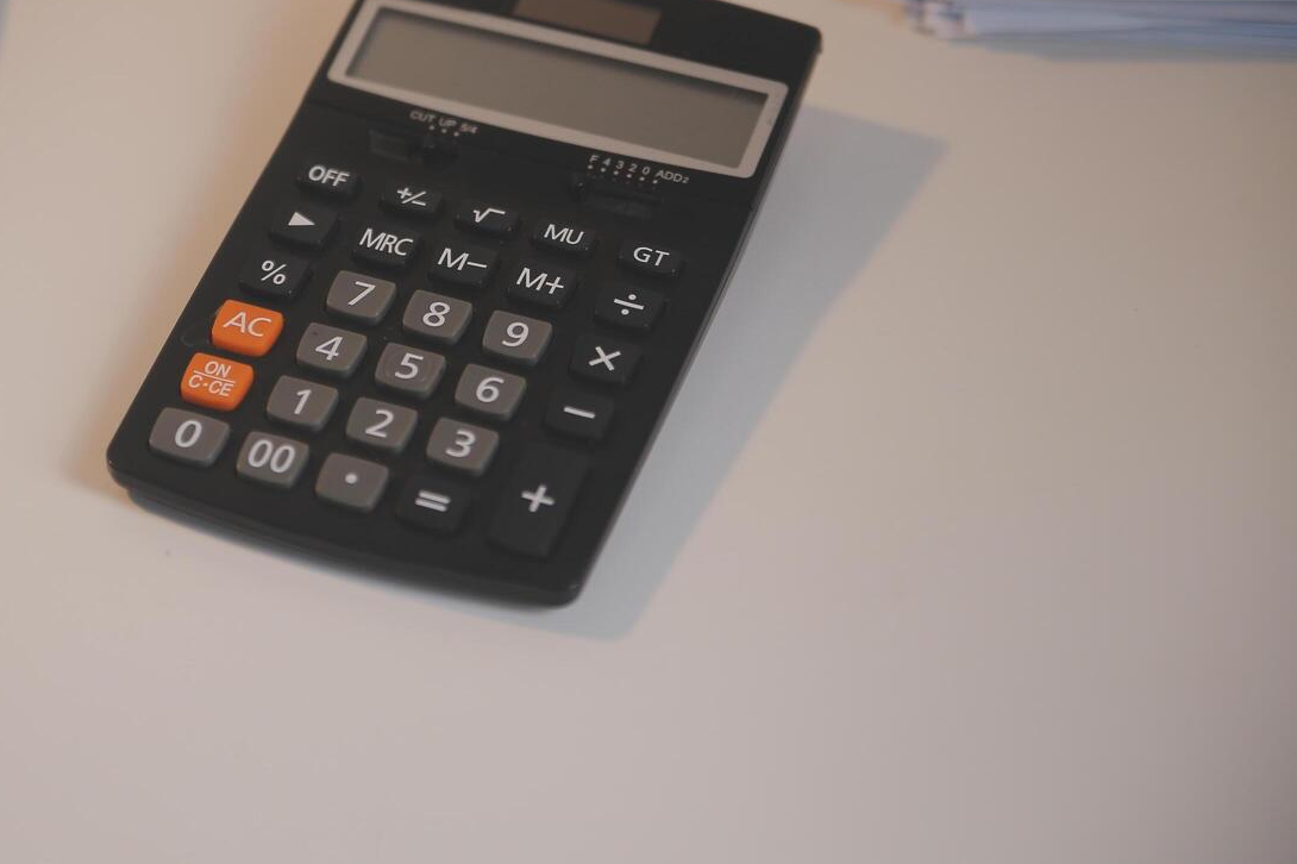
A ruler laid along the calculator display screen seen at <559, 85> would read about 10 centimeters.
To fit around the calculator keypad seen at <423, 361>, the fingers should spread 10 centimeters.
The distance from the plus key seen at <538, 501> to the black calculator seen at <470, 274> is 6 centimeters.
